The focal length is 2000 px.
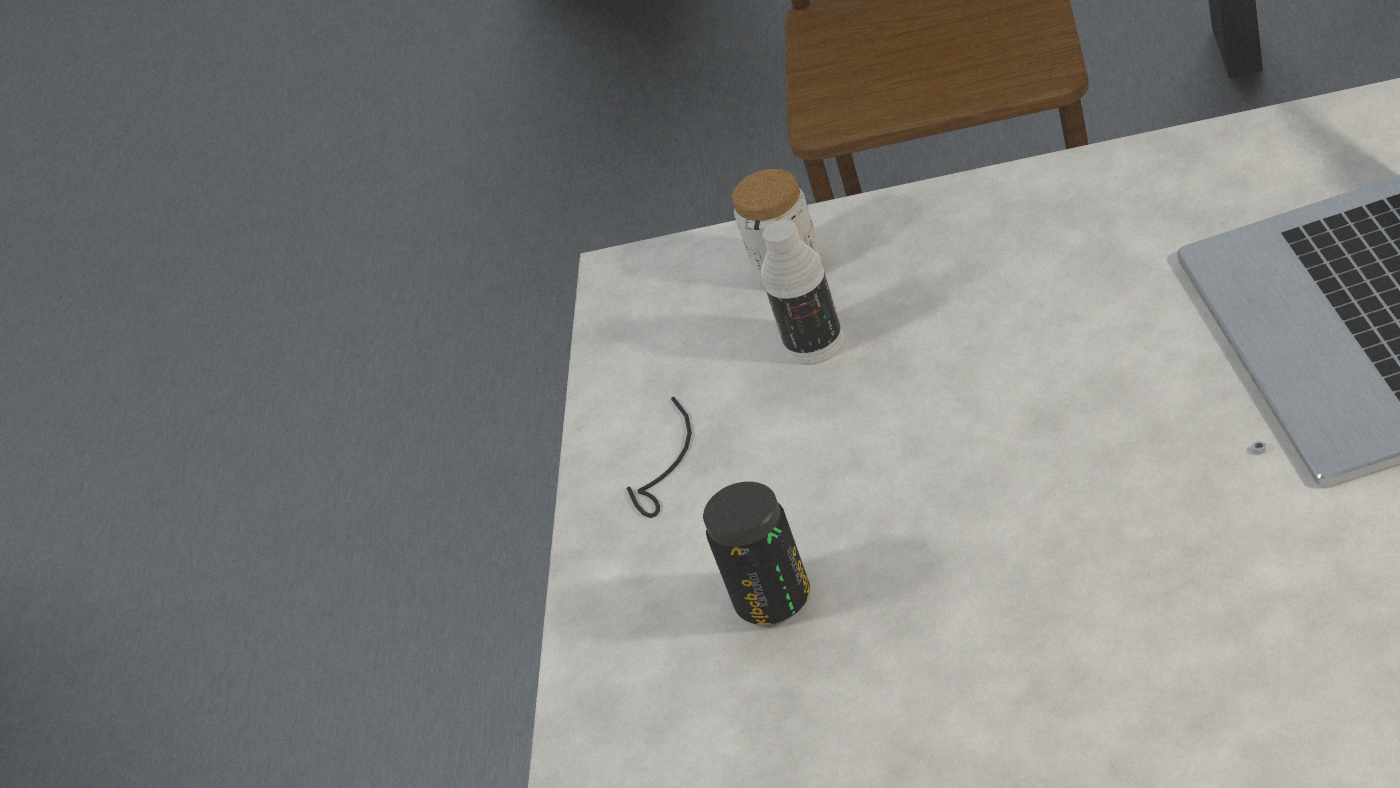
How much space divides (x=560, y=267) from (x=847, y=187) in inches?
22.51

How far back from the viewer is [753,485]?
155.2 cm

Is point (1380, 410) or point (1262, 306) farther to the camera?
point (1262, 306)

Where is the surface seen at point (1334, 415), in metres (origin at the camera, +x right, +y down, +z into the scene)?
(0.498, 0.017, 1.572)

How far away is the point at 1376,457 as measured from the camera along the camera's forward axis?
1.528m

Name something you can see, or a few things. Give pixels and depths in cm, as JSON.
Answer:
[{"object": "jar", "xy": [756, 553], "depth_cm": 152.8}]

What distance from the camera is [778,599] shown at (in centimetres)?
156.4

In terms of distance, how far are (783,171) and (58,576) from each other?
6.520 feet

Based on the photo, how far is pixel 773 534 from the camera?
1.532 metres

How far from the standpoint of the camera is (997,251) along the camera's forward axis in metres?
1.855

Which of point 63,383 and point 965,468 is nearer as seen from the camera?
point 965,468

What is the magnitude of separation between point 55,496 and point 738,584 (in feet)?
7.639

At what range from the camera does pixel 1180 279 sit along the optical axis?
1757 millimetres

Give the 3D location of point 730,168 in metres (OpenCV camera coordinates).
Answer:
(0.057, -0.422, 3.747)

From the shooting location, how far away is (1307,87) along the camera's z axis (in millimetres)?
3451

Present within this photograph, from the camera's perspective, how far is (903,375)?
176.3 centimetres

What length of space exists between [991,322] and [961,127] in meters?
1.149

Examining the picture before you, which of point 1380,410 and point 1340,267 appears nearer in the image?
point 1380,410
